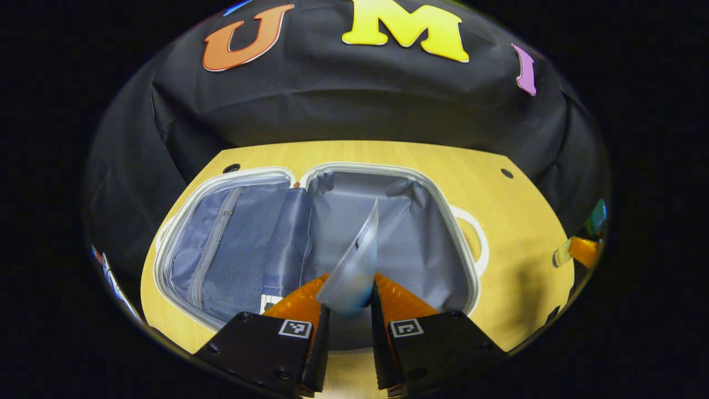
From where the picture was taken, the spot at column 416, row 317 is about 2.8 inches away.
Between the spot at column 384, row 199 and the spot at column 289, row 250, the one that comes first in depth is the spot at column 289, row 250.
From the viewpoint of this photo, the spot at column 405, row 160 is 16.4 inches away.
